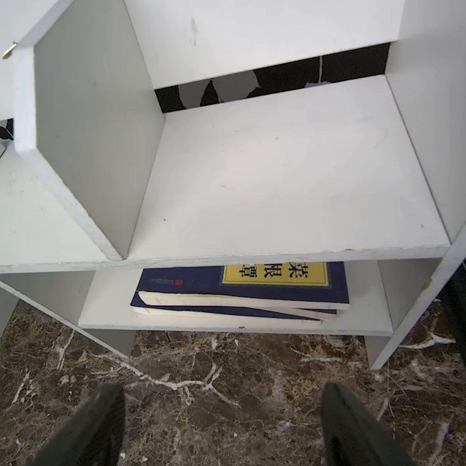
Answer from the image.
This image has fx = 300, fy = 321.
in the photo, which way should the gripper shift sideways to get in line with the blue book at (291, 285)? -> Right.
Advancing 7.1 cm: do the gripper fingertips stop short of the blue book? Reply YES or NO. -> YES.
